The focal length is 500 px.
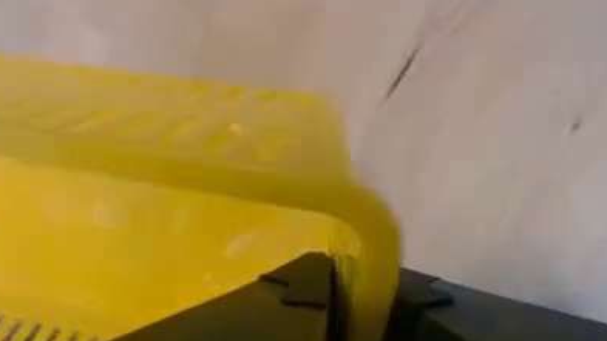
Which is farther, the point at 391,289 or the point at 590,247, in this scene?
the point at 590,247

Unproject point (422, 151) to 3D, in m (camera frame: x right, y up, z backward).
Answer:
(0.065, 0.010, -0.278)

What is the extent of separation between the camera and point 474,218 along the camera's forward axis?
0.292 meters

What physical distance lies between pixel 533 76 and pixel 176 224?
189 mm

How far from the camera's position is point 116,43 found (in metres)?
0.273

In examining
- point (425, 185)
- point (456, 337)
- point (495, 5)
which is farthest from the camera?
point (425, 185)

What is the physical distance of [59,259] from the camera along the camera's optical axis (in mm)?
182

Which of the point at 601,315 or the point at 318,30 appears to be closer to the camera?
the point at 318,30

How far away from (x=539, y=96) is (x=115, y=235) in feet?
0.696

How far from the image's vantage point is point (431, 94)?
0.264 m

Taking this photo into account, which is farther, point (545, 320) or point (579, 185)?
point (579, 185)

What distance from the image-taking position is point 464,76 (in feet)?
0.846

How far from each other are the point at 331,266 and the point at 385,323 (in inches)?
0.98

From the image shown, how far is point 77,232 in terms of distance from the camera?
0.580 ft

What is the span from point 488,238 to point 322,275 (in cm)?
23.2

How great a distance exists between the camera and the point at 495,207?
0.944 feet

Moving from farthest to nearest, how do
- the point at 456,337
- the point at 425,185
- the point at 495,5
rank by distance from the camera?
the point at 425,185 > the point at 495,5 > the point at 456,337

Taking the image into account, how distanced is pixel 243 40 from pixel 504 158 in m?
0.153

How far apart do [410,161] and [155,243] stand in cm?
15.7

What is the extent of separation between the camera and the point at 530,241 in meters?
0.294

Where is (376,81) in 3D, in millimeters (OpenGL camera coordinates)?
(37, 46, -264)

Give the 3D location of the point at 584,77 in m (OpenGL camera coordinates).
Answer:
(0.137, 0.045, -0.251)

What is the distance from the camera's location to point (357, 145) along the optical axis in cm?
28.2
